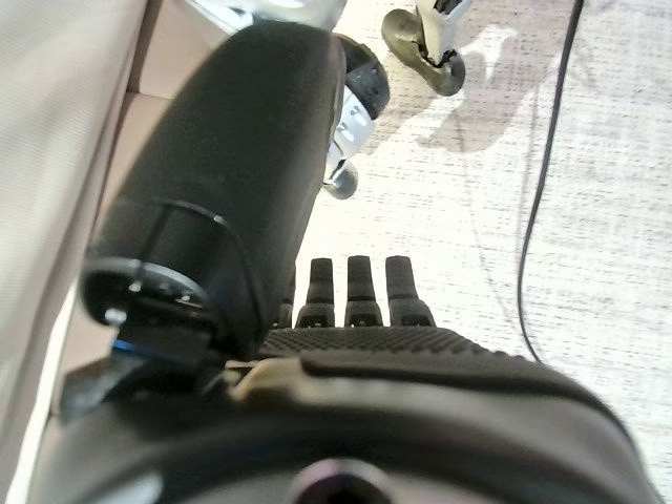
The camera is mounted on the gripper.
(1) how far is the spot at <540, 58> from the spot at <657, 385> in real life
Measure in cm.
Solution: 60.4
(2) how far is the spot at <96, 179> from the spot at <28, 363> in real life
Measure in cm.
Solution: 25.3
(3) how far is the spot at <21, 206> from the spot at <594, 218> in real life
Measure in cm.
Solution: 83.3
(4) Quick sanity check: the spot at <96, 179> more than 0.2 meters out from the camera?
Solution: yes
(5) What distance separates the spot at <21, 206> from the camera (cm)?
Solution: 34.7
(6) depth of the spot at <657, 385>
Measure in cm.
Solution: 52.8
